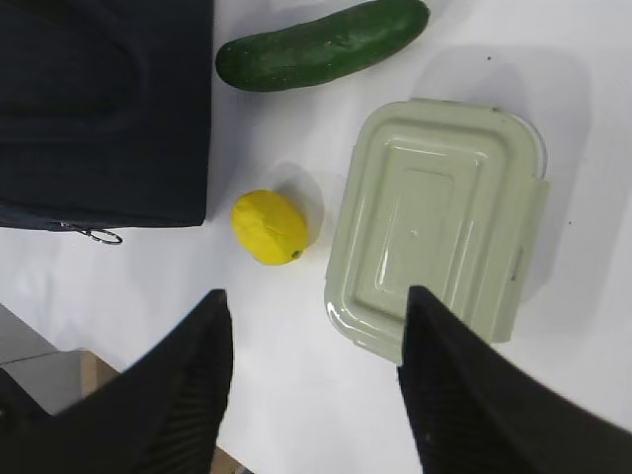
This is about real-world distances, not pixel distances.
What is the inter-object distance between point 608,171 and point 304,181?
20.2 cm

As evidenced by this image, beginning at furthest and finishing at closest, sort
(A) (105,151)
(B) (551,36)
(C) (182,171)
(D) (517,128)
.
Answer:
(C) (182,171) > (A) (105,151) > (B) (551,36) > (D) (517,128)

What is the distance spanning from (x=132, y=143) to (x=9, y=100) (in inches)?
3.30

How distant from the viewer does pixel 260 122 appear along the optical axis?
0.403 metres

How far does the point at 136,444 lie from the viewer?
6.1 cm

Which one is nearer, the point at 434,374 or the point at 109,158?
the point at 434,374

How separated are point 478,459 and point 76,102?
12.80 inches

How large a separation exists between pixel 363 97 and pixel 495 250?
159 millimetres

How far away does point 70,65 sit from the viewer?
31.4cm

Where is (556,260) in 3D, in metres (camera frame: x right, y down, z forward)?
(0.134, 0.023, 0.275)

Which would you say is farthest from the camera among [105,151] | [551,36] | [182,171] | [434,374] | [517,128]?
[182,171]

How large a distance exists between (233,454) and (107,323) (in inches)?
8.29

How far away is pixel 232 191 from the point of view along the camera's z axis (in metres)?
0.422

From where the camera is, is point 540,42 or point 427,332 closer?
point 427,332

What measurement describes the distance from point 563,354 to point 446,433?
0.730ft

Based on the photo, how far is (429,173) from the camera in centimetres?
25.6

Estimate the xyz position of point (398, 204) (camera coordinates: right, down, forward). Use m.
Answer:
(0.044, -0.008, 0.266)

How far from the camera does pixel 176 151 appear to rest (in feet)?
1.293

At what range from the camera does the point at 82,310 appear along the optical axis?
0.556 m

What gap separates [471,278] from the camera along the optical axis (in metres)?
0.242

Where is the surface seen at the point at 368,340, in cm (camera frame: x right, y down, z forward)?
(2.9, 6.9, 27.7)

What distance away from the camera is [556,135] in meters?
0.276

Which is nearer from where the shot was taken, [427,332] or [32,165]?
[427,332]
